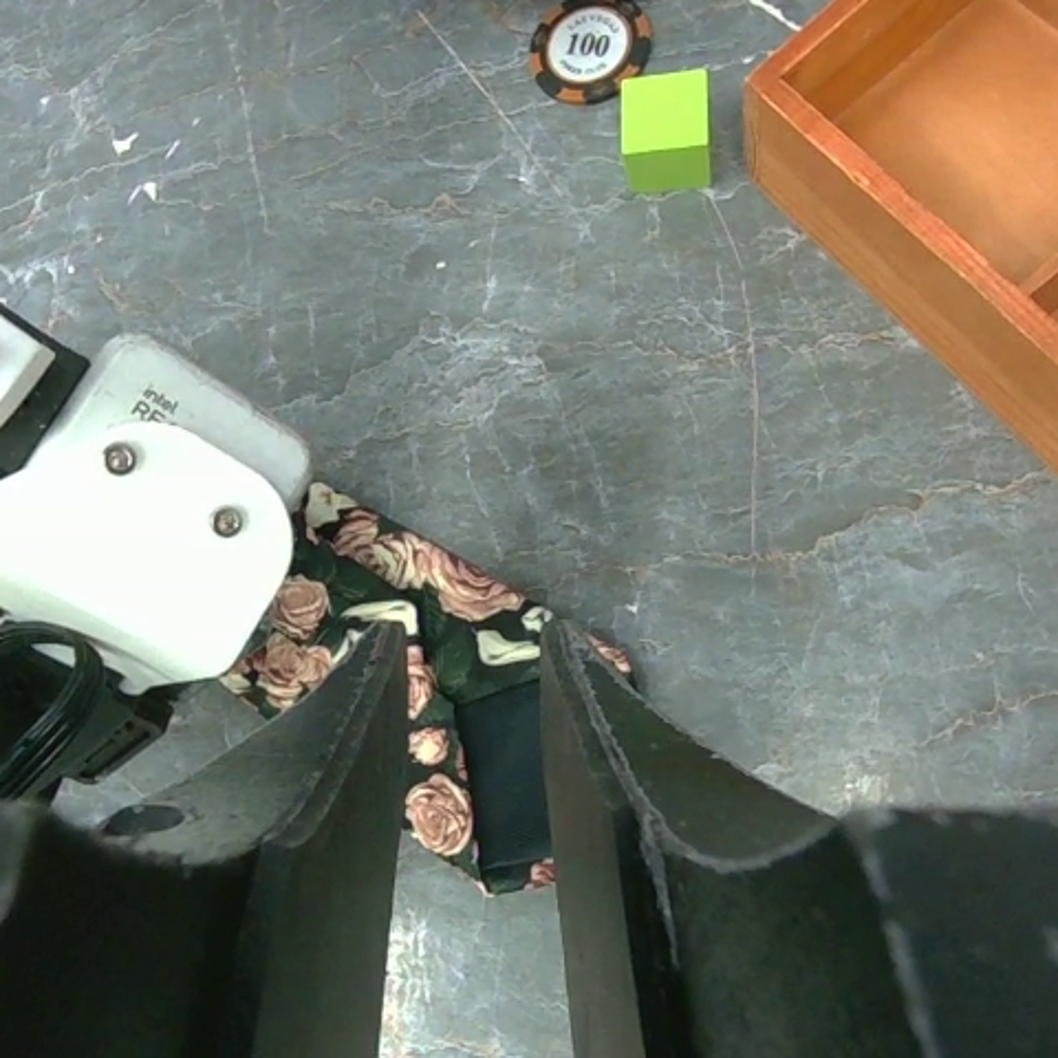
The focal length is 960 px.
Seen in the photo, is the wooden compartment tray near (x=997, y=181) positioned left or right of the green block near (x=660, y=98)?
Right

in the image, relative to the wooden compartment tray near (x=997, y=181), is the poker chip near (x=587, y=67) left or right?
Left

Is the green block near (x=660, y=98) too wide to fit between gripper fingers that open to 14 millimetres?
Yes

